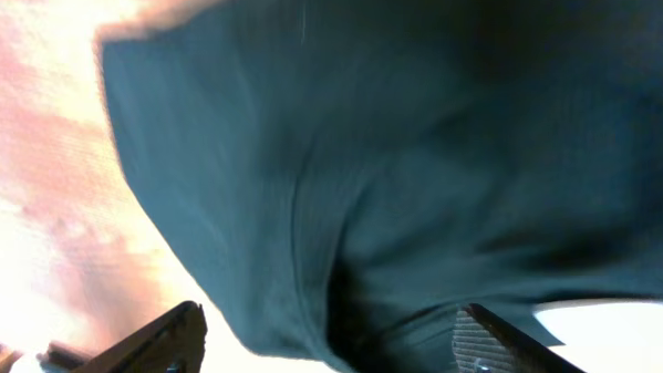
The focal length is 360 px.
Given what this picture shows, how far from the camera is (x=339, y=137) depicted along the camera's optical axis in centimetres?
16.7

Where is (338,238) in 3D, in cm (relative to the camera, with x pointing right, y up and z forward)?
(0.3, -2.7, 19.0)

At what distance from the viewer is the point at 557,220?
0.15 metres

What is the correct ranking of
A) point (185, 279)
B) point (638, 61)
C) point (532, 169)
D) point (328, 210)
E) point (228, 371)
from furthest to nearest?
point (228, 371) → point (185, 279) → point (328, 210) → point (532, 169) → point (638, 61)

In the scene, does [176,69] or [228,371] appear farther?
[228,371]

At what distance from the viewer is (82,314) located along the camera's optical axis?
351 mm

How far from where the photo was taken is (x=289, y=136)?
173 millimetres

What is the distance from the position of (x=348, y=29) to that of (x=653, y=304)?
18.2 centimetres

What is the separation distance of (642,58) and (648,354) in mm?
145

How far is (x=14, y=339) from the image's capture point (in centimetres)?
43.8

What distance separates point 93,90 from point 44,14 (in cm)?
4.4

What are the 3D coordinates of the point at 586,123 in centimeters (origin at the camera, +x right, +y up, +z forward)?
(9.8, 2.4, 13.8)

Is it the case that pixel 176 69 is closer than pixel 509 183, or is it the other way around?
pixel 509 183

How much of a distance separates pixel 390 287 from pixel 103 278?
25.6 cm

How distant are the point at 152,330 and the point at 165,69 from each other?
15.5 cm

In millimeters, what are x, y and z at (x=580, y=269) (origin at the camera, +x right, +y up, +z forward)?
(113, -38, 162)

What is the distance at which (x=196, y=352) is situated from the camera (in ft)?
0.30

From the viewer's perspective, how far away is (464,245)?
0.569 ft

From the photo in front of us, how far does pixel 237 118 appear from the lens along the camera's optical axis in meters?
0.18

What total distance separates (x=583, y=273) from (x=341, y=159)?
122 millimetres

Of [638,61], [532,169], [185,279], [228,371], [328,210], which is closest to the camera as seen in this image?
[638,61]

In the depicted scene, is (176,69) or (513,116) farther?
(176,69)

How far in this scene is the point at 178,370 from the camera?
3.19 inches
